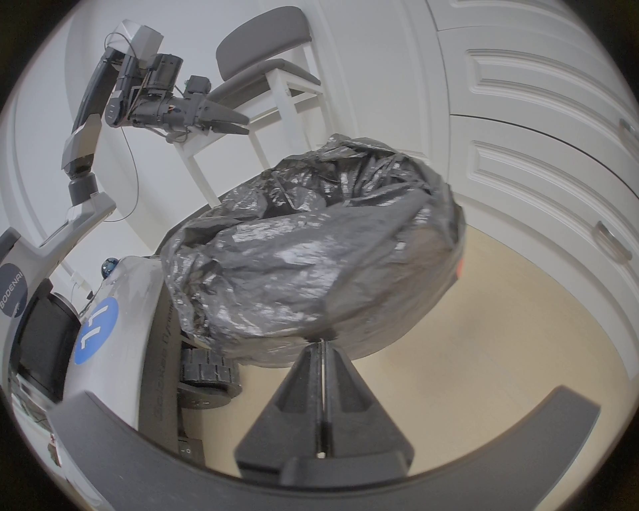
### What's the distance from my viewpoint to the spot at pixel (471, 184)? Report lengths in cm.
29.4 centimetres

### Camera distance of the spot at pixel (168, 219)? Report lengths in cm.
93.2 centimetres

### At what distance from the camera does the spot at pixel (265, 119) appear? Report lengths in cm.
57.7 centimetres

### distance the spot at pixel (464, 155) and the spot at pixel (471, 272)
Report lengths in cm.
25.1 centimetres

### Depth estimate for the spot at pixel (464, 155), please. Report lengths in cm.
27.0 centimetres

